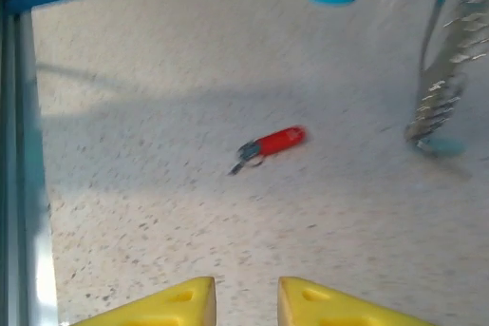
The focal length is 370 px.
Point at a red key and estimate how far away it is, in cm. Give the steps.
Location: (273, 143)
Edge pixels: (237, 160), (304, 129)
Size in the image = √((304 - 237)² + (160 - 129)²) = 74 px
Real size ≈ 6.6 cm
Depth = focal length × real size / size in the image = 370 × 6.6 / 74 = 33.0 cm
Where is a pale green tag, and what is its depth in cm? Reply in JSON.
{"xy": [440, 144], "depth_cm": 32.4}
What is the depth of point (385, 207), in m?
0.286
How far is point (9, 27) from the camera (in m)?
0.510
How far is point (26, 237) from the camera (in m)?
0.291
